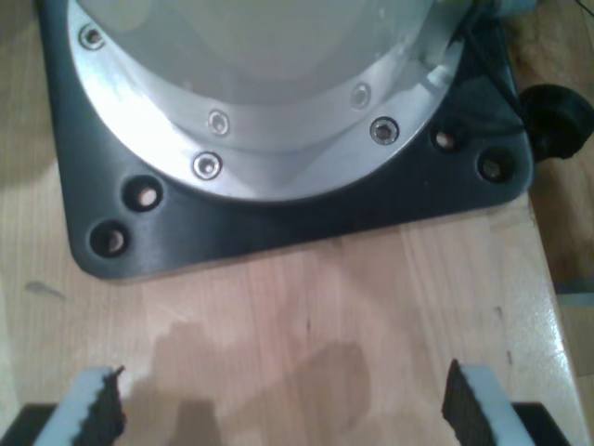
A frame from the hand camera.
What's the camera's distance to point (518, 120) in meters?
=> ~0.180m
Looking at this photo, what's the depth of point (428, 84) in meters?
=> ~0.172m
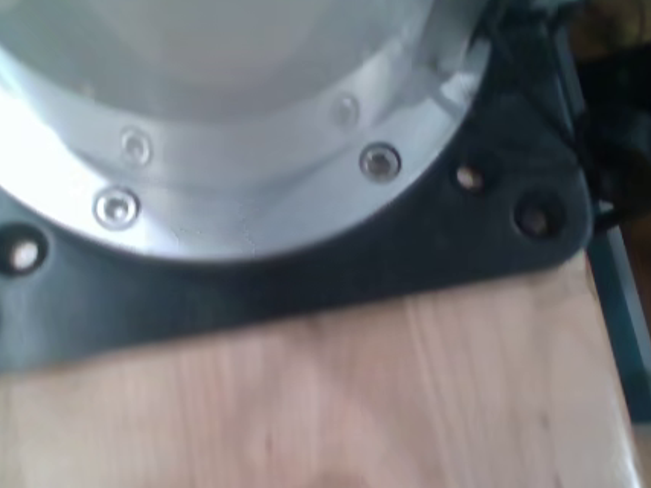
What's the camera's distance to point (488, 202) in meters?
=> ~0.204m
Looking at this photo, what's the depth of point (648, 339) in meters?
=> ~0.943m
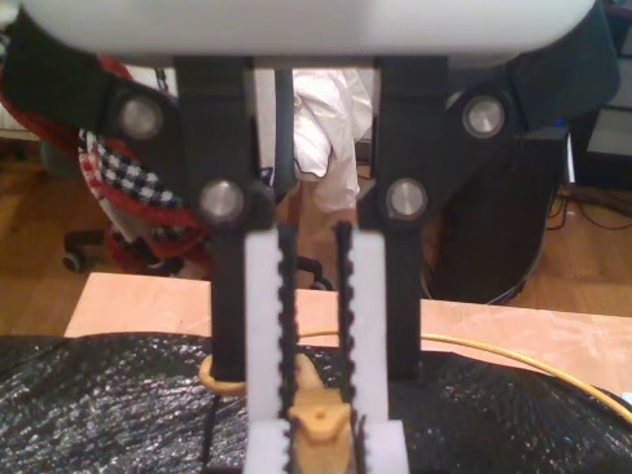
What's the camera's distance to point (453, 282) in meters?
=> ~1.921m
Looking at this photo, what's the depth of point (223, 276) in meters?
=> ~0.133m
